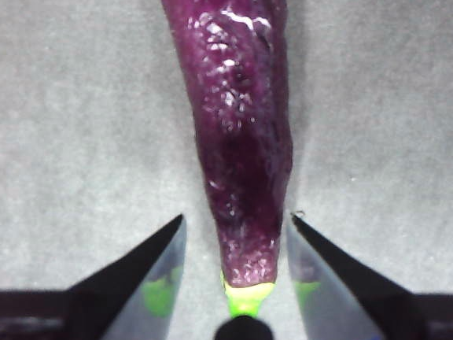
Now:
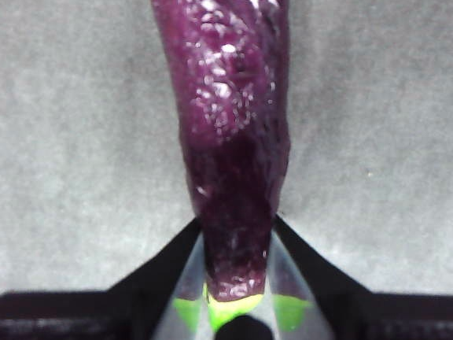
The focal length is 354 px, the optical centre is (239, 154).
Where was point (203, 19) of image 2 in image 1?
[208, 40]
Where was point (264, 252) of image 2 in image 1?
moved
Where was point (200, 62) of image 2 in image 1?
[207, 75]
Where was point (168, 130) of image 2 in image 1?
[177, 136]
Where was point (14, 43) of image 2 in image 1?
[48, 59]
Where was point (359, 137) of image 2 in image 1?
[344, 146]
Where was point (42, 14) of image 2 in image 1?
[74, 35]
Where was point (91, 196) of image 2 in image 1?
[107, 194]
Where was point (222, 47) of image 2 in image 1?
[224, 62]
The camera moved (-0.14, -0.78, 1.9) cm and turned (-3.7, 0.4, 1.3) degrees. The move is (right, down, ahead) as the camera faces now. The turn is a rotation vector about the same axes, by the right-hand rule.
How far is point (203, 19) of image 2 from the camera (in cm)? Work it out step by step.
Same point in image 1: (208, 40)
Lens distortion: small
Corrected for the turn = (208, 40) rotated by (3.7, -0.4, -1.3) degrees = (202, 15)
Parallax in y = 15 − 19 = -4 px, too small to triangulate
Depth by eye ≈ 8.7 cm
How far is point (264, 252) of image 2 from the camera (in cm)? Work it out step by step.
Same point in image 1: it moved, so can't triangulate
Depth by eye ≈ 11.7 cm
